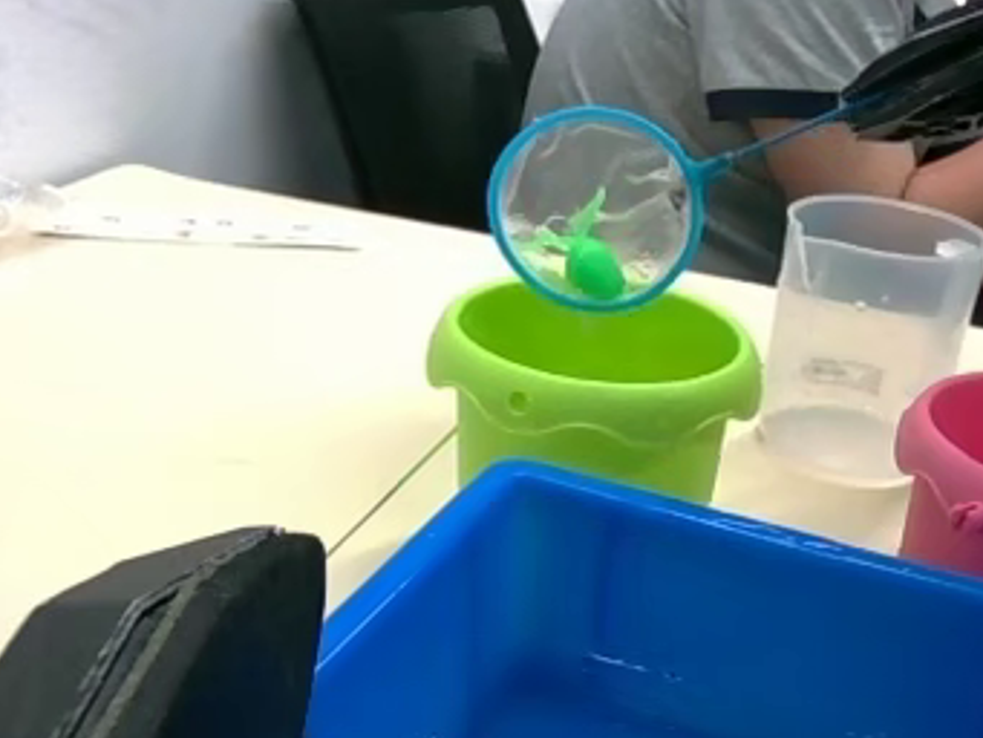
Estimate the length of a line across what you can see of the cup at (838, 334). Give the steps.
Real size ~ 8.5 cm
Edge pixels: (775, 318), (954, 363)
Size in the image = sqrt((954 - 775)**2 + (363 - 318)**2) = 185 px
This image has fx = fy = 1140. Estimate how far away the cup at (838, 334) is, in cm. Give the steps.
Depth = focal length * real size / size in the image = 1140 * 8.5 / 185 = 52.4 cm
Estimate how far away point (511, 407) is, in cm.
35.9
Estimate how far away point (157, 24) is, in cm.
90.7
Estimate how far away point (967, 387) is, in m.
0.398
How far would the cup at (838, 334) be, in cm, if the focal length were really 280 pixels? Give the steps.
Depth = focal length * real size / size in the image = 280 * 8.5 / 185 = 12.9 cm
